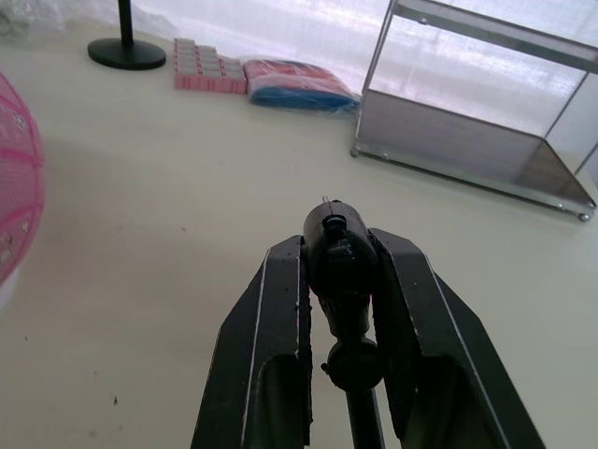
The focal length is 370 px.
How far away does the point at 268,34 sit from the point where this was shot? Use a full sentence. Looking through the camera, the point at 268,34 is about 67.7cm away.
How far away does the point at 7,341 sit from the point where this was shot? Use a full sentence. Looking through the camera, the point at 7,341 is about 19.7cm away.
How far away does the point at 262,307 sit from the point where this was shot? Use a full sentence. Looking through the camera, the point at 262,307 is about 6.9cm away.
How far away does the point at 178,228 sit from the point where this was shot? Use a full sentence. Looking through the camera, the point at 178,228 is about 28.0cm away.
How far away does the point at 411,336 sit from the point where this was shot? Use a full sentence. Looking through the camera, the point at 411,336 is about 6.3cm away.
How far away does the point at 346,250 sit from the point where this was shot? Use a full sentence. Looking through the camera, the point at 346,250 is about 8.4cm away.
